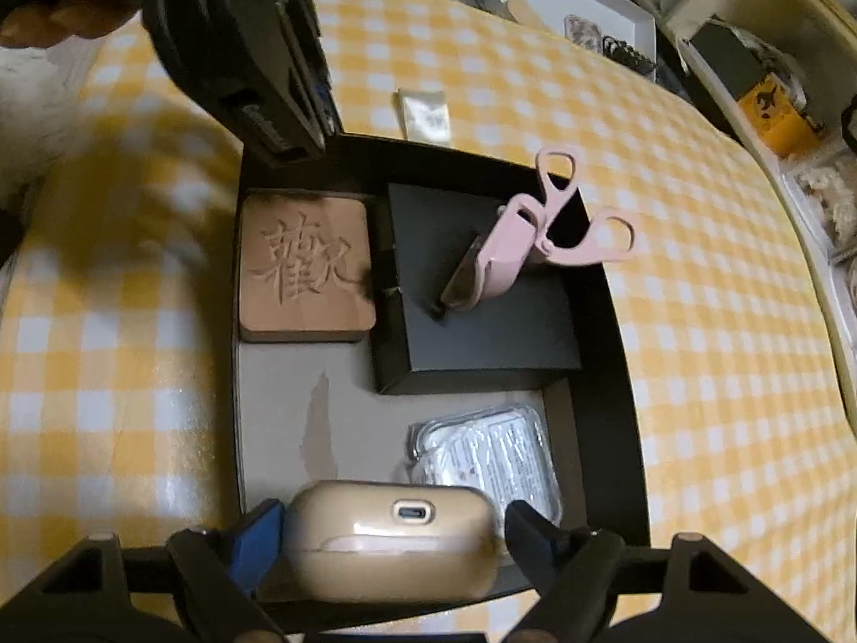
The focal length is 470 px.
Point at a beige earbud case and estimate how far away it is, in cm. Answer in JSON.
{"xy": [359, 542], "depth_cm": 11.6}
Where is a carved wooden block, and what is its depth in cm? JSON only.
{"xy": [303, 249], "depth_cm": 21.6}
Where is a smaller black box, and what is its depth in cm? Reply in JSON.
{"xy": [516, 340], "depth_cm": 21.7}
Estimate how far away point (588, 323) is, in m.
0.22
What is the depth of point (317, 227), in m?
0.22
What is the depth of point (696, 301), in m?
0.32
